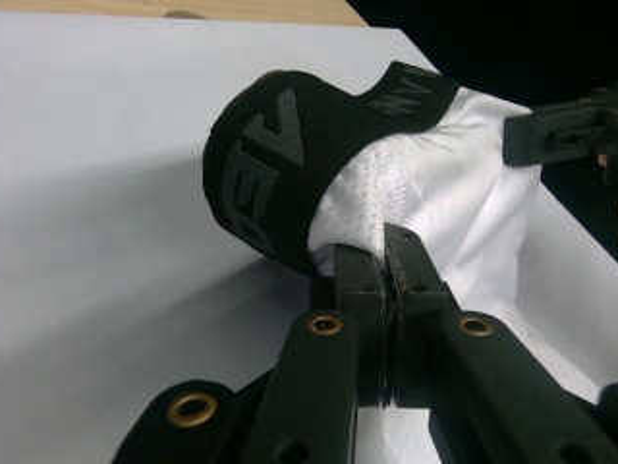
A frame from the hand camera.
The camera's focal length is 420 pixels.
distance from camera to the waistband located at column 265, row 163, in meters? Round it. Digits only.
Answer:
0.10
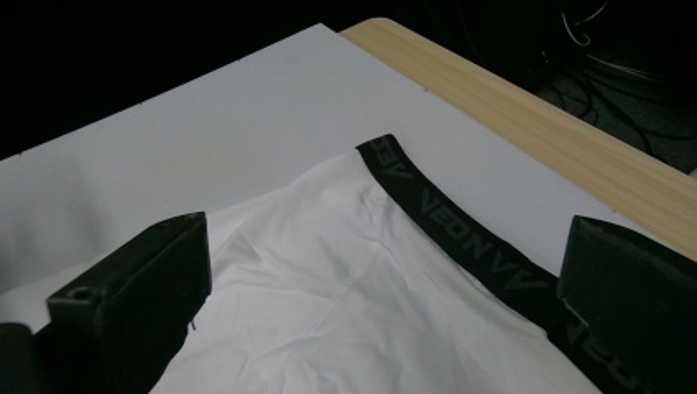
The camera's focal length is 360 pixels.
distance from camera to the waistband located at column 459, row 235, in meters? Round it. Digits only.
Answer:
0.26
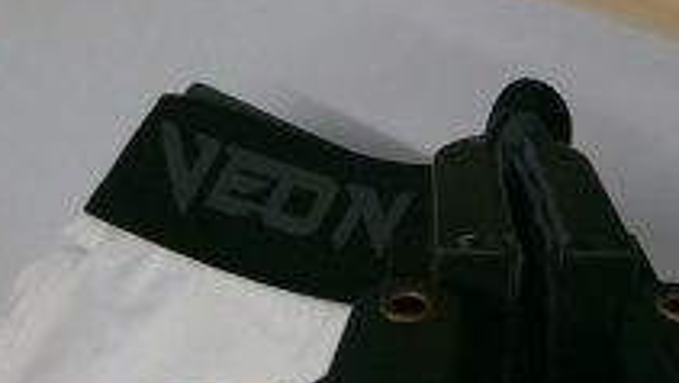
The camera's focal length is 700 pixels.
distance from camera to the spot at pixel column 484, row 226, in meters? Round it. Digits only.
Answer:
0.08
